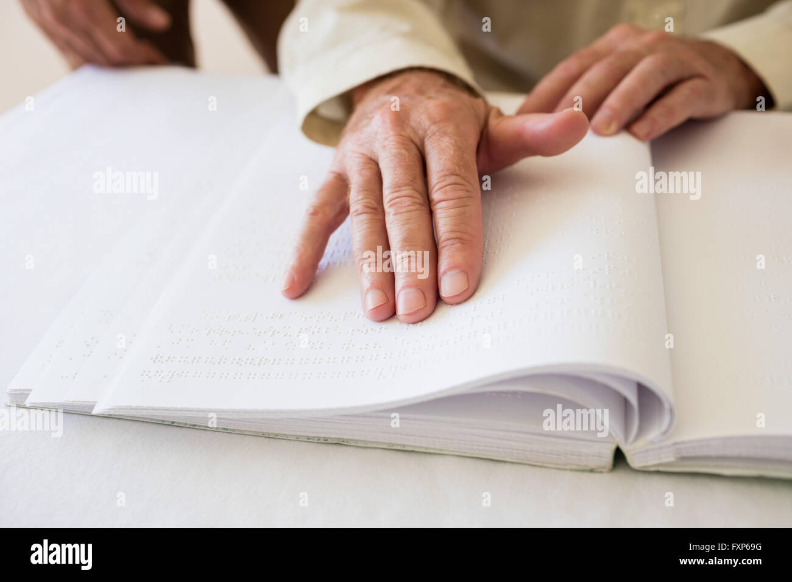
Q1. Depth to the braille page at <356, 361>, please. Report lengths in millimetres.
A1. 427 mm

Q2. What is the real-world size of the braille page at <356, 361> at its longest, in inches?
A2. 11.0 in

